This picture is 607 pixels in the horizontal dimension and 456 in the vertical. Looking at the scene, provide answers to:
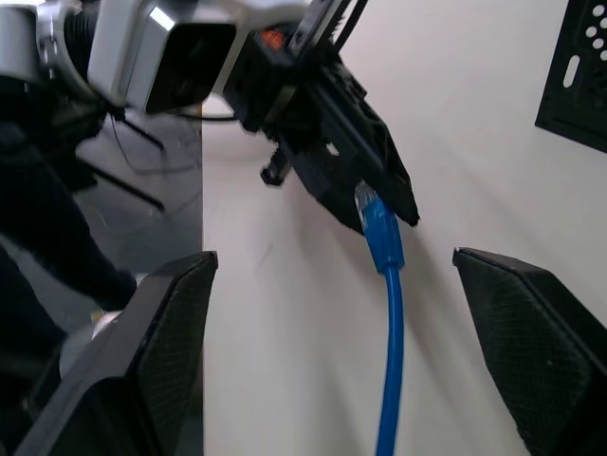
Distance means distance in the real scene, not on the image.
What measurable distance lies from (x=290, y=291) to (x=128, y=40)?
0.464 ft

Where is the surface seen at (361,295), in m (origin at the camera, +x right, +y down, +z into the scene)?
(0.033, 0.035, 0.198)

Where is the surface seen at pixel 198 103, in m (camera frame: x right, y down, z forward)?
(-0.043, -0.054, 0.161)

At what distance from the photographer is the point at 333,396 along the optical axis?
170 mm

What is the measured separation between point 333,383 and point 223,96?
0.142 meters

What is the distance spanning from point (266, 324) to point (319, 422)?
57 mm

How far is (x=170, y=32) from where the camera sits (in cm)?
11.9

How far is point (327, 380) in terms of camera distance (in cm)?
17.5

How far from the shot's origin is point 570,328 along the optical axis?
0.062m

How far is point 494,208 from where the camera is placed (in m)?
0.213

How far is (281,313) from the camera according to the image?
8.06 inches

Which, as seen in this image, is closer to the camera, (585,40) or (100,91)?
(100,91)

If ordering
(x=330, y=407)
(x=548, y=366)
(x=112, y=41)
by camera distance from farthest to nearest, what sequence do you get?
(x=330, y=407)
(x=112, y=41)
(x=548, y=366)

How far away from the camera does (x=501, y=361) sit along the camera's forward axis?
7.9cm

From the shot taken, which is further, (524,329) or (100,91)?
(100,91)

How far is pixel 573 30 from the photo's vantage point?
0.662ft

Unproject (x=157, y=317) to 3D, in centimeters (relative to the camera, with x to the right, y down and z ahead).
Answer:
(-2.5, 1.5, 6.6)

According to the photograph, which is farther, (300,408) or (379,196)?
(300,408)

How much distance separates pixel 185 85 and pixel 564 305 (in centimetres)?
13.9

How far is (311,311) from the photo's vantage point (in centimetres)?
20.0

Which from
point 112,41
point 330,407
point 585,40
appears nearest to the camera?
point 112,41

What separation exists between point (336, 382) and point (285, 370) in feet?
0.084
